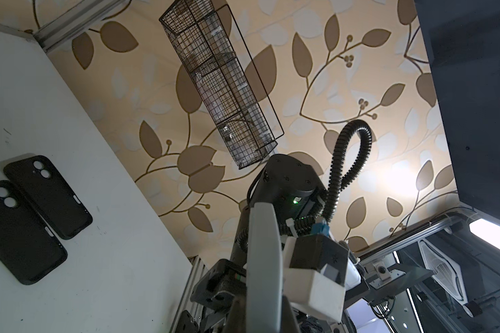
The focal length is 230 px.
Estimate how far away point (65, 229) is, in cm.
41.4
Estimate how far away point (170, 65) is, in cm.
64.7
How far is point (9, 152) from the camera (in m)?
0.387
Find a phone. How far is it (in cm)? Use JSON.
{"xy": [34, 174], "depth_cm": 40.4}
